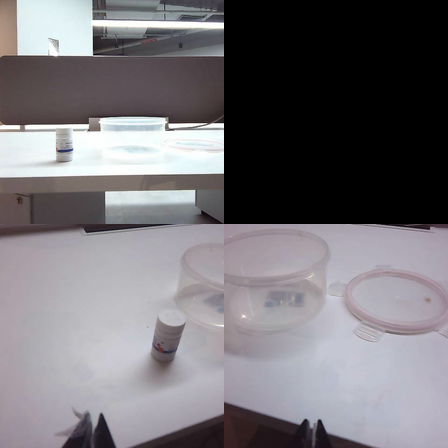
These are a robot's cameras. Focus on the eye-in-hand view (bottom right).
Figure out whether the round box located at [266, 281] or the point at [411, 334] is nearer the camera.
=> The round box located at [266, 281].
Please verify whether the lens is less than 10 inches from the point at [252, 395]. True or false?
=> True.
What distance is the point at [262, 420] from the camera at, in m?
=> 0.197 meters.
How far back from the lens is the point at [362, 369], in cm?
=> 22.8 centimeters.
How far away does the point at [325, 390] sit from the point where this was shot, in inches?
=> 8.2 inches.
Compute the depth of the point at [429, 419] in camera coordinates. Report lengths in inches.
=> 7.5 inches.
